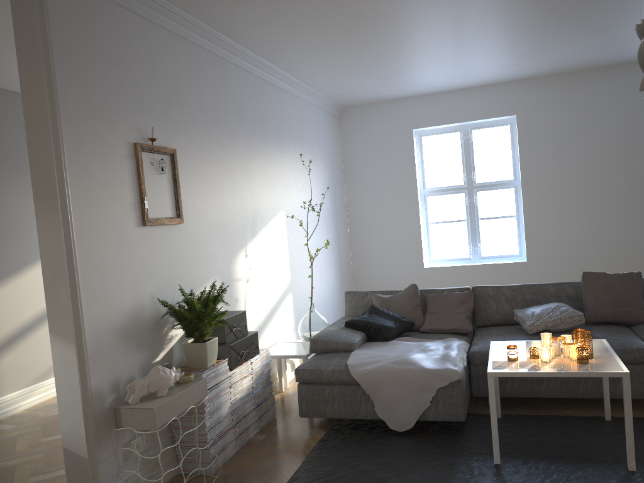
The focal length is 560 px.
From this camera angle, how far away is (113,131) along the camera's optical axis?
117 inches

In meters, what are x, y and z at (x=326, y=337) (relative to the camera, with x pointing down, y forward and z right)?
(0.63, 4.02, 0.03)

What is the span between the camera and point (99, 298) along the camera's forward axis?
278cm

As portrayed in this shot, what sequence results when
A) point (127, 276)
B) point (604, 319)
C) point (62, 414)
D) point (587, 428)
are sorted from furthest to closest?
1. point (604, 319)
2. point (587, 428)
3. point (127, 276)
4. point (62, 414)

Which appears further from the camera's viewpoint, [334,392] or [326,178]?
[326,178]

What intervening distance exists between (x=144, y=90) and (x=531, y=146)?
4.70m

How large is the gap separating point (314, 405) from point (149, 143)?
1.95 meters

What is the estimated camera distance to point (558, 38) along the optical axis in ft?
16.0

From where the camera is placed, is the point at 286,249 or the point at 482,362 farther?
the point at 286,249

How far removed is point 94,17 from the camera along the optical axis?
288 cm

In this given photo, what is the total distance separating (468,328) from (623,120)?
3.52 meters

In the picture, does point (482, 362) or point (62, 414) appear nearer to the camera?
point (62, 414)

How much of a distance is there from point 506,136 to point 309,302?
11.6ft

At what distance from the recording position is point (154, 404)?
8.83 ft

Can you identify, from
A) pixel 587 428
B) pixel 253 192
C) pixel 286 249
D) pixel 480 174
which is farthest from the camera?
pixel 480 174

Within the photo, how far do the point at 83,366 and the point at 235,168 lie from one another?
208 centimetres

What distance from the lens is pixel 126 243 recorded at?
3.00 metres

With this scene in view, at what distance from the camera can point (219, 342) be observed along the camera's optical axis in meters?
3.57

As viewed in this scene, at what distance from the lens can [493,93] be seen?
6522mm

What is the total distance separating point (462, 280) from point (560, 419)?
11.1 feet

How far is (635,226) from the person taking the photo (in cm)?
617

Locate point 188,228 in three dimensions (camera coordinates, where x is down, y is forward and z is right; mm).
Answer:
(-140, 3601, -859)

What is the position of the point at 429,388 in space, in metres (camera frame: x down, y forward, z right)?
(0.85, 3.41, 0.66)
